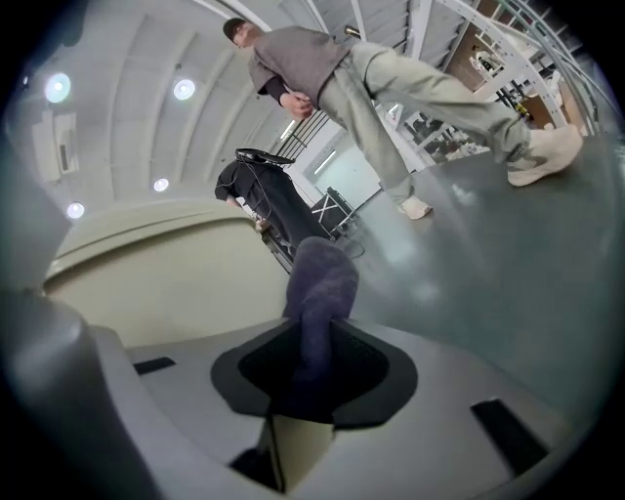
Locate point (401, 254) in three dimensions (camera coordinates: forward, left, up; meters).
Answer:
(0.586, -0.386, -0.040)

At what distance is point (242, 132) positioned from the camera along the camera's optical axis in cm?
490.4

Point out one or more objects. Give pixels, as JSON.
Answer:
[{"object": "cloth", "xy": [317, 292]}]

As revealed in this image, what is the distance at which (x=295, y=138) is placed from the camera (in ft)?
14.661

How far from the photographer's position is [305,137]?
172.21 inches

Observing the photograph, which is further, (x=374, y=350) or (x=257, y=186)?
(x=257, y=186)

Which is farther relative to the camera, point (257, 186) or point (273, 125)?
point (273, 125)

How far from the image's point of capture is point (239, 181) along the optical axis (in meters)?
1.118

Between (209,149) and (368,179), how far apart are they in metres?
6.258

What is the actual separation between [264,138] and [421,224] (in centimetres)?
789.7

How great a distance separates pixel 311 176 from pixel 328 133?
185.4 cm

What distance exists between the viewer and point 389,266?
596 mm

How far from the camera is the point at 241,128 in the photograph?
4708 millimetres

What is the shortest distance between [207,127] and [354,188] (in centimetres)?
580.6

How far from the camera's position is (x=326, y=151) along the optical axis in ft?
15.571

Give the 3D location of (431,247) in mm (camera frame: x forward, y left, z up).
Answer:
(453, -429, -9)

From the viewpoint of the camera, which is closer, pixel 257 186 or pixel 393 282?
pixel 393 282

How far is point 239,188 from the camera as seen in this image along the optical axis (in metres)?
1.147
